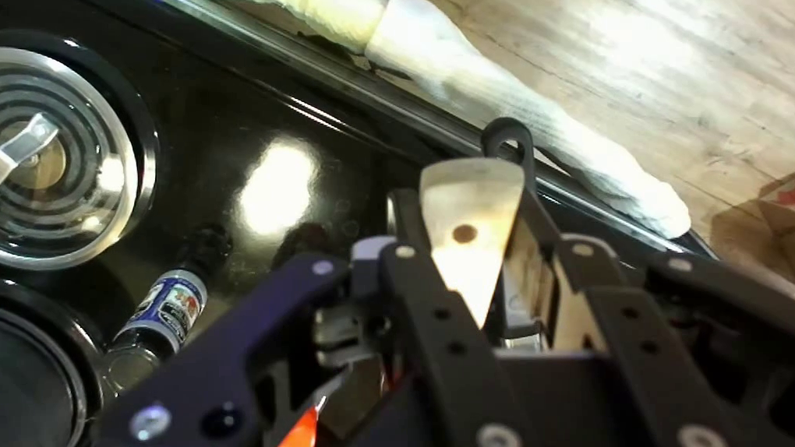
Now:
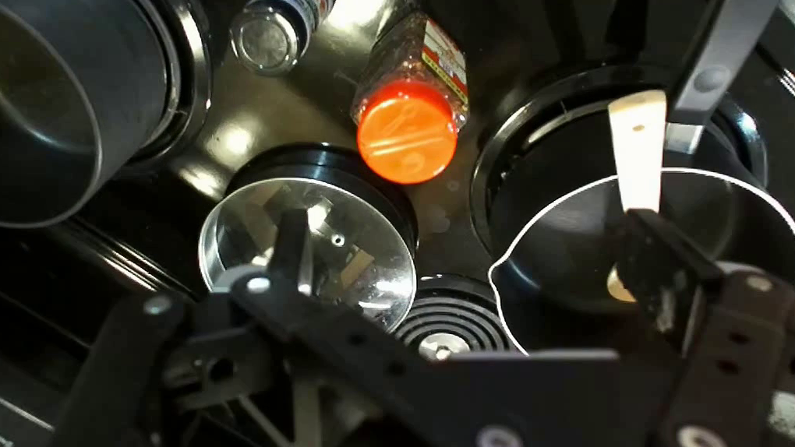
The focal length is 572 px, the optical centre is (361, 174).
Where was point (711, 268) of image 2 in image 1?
on the gripper
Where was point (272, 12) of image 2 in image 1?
[135, 346]
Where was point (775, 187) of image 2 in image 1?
hidden
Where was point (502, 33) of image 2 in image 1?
hidden
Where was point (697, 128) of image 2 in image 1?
[531, 333]
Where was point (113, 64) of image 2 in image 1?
[7, 414]
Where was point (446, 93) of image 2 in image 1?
hidden
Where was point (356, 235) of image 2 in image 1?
out of view
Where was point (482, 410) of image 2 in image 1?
on the gripper
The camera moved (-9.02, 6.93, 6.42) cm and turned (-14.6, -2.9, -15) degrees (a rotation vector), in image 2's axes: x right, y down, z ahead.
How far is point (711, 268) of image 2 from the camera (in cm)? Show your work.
Match in image 1: it moves with the camera, so can't triangulate
Depth ~ 12.7 cm
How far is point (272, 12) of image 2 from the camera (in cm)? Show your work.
Match in image 1: (135, 346)
Lens distortion: small
Without the rotation = (135, 346) rotated by (14.6, 2.9, 15) degrees = (157, 138)
Parallax in y = 138 - 12 = 126 px
Pixels from centre = 138 - 174 = -36 px
Depth = (focal length * move down - pixels from centre * move ahead) / parallax = (572 * 6.93 - (-36) * 6.42) / 126 = (3963.96 - (-231.12)) / 126 = 4195.08 / 126 = 33.3 cm
